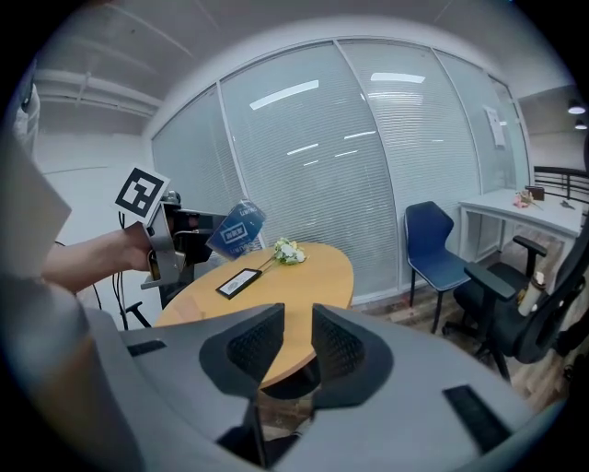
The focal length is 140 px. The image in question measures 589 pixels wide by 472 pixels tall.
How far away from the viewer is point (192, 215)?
0.535ft

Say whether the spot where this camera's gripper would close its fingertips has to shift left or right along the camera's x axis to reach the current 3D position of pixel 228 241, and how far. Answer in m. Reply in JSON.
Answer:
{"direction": "left", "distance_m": 0.080}

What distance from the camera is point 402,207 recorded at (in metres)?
0.892

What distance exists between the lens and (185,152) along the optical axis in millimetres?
1022

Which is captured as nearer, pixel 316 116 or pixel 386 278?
pixel 316 116

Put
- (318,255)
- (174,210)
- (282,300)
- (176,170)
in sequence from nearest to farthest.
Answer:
(174,210)
(282,300)
(318,255)
(176,170)

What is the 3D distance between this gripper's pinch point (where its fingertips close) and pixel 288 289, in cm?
41.6

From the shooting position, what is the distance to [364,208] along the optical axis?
0.954m

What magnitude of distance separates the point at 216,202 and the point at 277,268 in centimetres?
87.6

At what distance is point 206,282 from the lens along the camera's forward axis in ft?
2.453

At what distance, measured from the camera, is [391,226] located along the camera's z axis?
0.955m

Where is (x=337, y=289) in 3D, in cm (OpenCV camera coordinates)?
(13.1, 17.2, 42.3)

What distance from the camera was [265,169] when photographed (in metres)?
0.979

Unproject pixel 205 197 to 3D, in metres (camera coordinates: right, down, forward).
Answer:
(-0.839, -0.352, 1.121)

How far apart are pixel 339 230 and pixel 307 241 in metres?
0.256

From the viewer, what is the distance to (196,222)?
168 mm

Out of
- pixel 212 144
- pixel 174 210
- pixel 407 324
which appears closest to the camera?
pixel 174 210

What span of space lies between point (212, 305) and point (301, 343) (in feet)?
1.427

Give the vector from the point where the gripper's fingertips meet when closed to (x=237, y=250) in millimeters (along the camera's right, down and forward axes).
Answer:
(-70, -34, 67)

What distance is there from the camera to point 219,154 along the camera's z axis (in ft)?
3.244

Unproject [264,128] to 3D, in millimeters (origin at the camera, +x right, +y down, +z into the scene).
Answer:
(-244, -816, 886)

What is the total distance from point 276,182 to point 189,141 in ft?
3.367

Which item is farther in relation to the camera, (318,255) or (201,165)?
(201,165)

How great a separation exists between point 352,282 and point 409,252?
30.60 inches

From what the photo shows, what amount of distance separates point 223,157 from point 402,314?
198.0cm

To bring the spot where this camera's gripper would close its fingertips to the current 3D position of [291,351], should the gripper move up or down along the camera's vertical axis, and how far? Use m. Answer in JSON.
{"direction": "down", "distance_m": 0.202}

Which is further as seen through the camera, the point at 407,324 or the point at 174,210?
the point at 407,324
